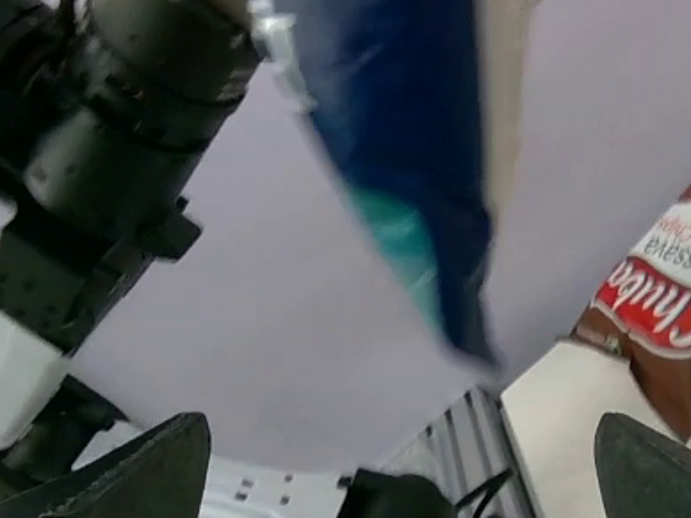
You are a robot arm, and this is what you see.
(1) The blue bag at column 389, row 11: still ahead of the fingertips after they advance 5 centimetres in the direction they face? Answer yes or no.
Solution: no
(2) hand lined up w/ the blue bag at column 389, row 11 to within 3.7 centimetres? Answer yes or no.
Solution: no
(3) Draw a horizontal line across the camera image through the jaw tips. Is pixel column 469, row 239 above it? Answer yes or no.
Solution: yes
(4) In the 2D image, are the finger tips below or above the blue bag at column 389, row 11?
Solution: below
